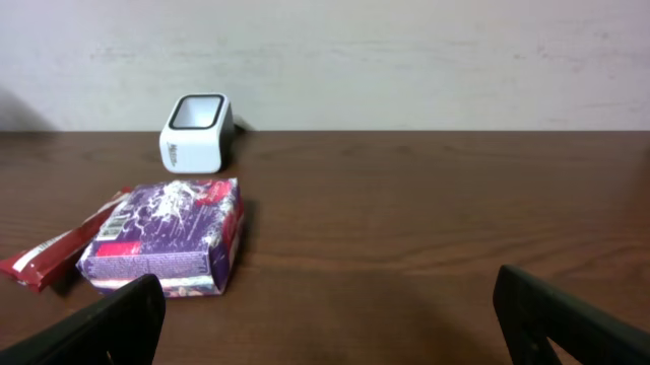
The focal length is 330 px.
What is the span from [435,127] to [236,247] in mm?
433

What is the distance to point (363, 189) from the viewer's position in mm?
439

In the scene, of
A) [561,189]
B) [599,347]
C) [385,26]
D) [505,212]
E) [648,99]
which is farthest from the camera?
[648,99]

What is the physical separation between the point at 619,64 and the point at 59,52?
0.937 m

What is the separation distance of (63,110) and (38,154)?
0.111 m

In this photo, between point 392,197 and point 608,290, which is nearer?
point 608,290

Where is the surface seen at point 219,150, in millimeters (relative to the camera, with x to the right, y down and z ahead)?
(-144, -43, 466)

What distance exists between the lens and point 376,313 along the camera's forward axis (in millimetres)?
274

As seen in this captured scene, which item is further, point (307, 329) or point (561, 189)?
point (561, 189)

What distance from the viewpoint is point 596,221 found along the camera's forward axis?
14.45 inches

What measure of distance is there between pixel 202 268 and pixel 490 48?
0.532 metres

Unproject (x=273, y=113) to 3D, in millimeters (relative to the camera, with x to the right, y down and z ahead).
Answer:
(-88, -125, 603)

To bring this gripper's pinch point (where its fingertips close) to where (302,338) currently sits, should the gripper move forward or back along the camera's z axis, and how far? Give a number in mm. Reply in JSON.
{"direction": "forward", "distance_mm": 163}

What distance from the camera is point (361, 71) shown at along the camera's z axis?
55.5cm

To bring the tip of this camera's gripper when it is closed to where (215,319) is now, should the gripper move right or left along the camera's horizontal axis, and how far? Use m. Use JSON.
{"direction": "left", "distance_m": 0.088}

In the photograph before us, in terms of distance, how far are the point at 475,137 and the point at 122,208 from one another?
1.753 feet

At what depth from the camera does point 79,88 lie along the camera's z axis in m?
0.598

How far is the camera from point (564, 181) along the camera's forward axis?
0.440 m

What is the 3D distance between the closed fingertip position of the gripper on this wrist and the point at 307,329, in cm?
18.9

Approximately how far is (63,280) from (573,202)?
0.567m

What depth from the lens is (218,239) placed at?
11.08 inches

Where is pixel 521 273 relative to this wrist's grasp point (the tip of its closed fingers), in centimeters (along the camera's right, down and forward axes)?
(5.3, -1.1, -0.9)

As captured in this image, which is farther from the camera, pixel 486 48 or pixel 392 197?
pixel 486 48

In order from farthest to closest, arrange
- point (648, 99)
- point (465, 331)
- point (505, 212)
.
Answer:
point (648, 99), point (505, 212), point (465, 331)

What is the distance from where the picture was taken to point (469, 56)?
53.3 cm

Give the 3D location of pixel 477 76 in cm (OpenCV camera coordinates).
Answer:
(26.1, -17.5, 54.9)

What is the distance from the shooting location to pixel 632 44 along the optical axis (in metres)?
0.512
